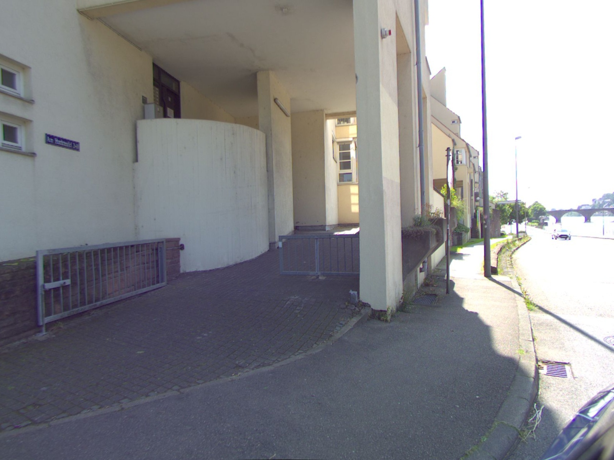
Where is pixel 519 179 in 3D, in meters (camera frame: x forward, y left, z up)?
(39.17, -21.01, 4.81)

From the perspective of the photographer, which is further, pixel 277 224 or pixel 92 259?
pixel 277 224

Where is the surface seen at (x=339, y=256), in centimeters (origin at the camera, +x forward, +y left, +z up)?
(821, -68, -54)

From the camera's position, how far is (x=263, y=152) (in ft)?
30.7

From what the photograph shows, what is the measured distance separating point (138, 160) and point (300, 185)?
21.6ft

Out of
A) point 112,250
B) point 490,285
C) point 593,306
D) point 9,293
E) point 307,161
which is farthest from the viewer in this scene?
point 307,161

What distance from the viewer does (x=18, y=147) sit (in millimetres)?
5330

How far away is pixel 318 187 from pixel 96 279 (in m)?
9.01

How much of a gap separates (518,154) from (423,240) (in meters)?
38.0

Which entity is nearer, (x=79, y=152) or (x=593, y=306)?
(x=79, y=152)

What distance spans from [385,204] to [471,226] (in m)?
36.5

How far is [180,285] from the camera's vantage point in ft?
22.5

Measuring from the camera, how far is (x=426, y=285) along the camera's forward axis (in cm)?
956

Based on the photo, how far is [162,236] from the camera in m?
7.77

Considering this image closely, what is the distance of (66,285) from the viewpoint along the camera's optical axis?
4710 millimetres

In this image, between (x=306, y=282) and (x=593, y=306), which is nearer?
(x=306, y=282)

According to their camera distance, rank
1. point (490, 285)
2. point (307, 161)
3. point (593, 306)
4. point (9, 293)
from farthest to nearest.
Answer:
1. point (307, 161)
2. point (490, 285)
3. point (593, 306)
4. point (9, 293)

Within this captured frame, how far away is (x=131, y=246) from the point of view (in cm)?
618

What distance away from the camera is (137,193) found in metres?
7.79

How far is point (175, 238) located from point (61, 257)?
299cm

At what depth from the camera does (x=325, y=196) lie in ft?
43.8

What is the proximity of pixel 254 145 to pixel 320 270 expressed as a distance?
3634 millimetres

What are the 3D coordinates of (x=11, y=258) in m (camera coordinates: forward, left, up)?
(5.00, 4.07, -0.38)
